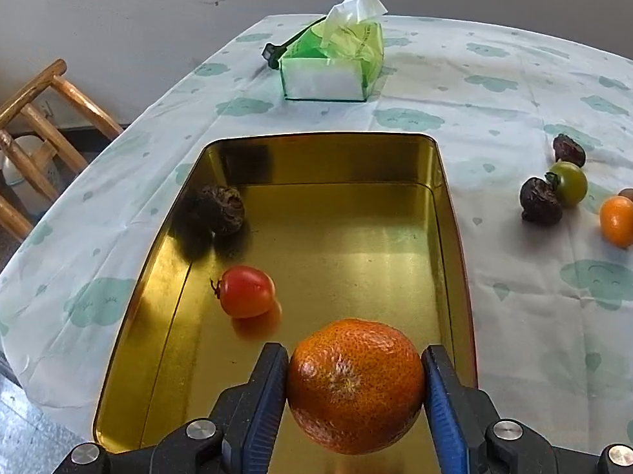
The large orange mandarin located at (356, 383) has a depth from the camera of 3.9 in.
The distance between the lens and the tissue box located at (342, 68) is 15.2 in.
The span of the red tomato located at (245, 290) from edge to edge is 1.3 in.
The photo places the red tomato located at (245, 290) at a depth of 8.8 in.
